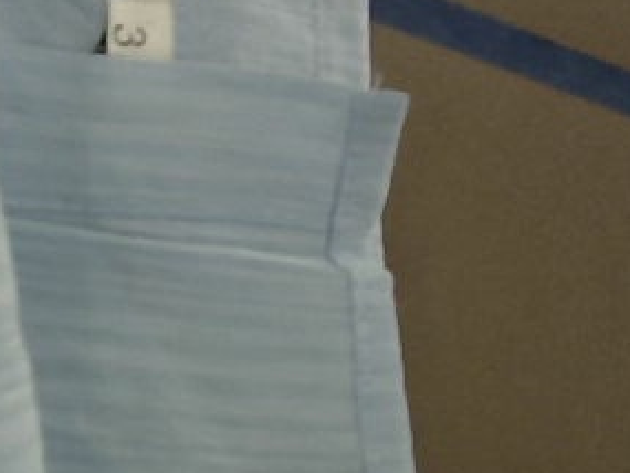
(1) Which has the larger distance to the camera, point (582, 341) or the neck label @ (140, 20)?
Solution: point (582, 341)
(2) Which sits in front relative to the camera, point (32, 49) or point (476, 29)?
Solution: point (32, 49)
(3) Distance of point (131, 284) from the lens in centimeters? No need to be exact.
Solution: 17
